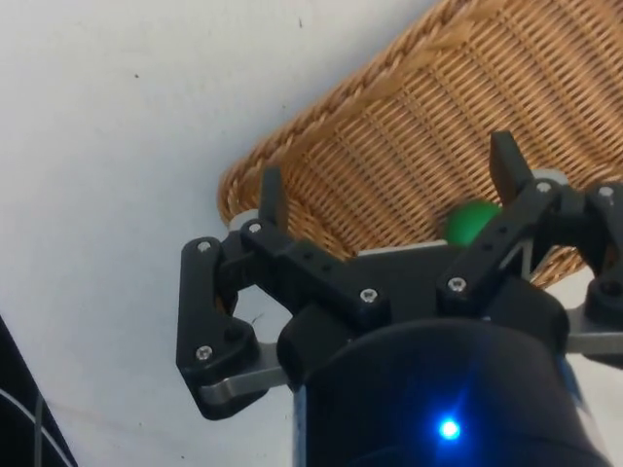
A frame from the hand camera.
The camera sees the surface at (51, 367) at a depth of 56.3 centimetres.
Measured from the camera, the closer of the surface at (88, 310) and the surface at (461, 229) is the surface at (461, 229).
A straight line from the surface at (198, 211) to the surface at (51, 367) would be 24.1 centimetres long.
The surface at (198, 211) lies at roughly 45.0 centimetres from the camera.
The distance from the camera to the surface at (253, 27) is 37.0 centimetres.
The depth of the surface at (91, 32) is 38.1 centimetres.
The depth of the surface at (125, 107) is 40.8 centimetres.
